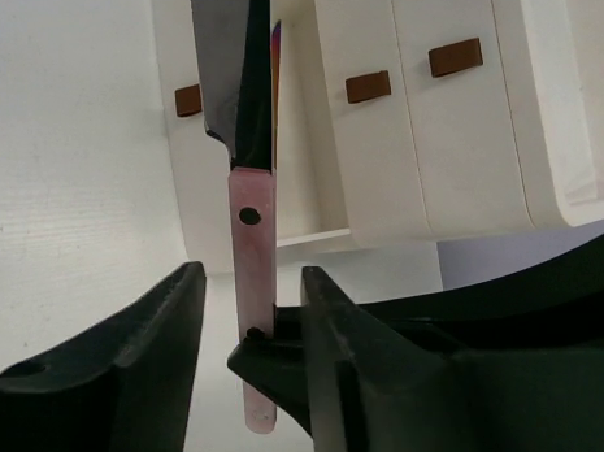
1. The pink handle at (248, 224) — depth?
Approx. 13.8 centimeters
